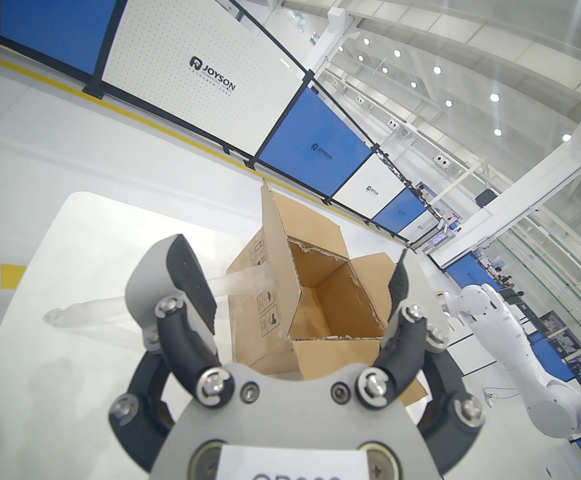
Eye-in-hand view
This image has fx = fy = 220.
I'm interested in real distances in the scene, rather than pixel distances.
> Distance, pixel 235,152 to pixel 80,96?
distance from pixel 235,152 to pixel 80,96 is roughly 1.33 m
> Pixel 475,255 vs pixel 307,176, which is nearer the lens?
Of pixel 475,255 and pixel 307,176, the camera is closer to pixel 307,176.
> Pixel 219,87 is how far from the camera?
Pixel 219,87 has a depth from the camera of 1.93 m.
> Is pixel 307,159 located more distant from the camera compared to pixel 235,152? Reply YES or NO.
YES
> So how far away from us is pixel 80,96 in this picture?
From where the picture was taken, pixel 80,96 is about 1.52 m away.
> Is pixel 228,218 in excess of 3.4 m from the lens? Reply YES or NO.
NO
